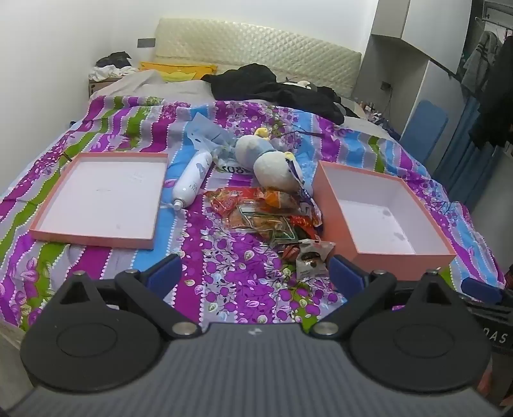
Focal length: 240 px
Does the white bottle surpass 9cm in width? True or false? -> false
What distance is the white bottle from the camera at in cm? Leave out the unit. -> 54.7
